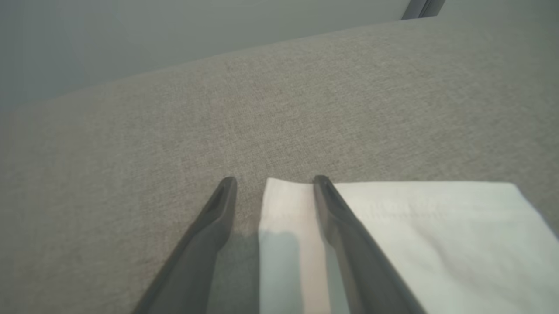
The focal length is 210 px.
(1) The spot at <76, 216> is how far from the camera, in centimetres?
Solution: 9cm.
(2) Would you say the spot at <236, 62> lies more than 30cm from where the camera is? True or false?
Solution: False.
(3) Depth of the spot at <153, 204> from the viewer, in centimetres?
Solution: 9cm.
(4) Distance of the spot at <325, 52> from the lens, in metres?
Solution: 0.16m.
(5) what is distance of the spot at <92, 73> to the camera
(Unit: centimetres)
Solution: 38cm.
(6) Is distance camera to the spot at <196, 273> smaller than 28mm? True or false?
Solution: False.
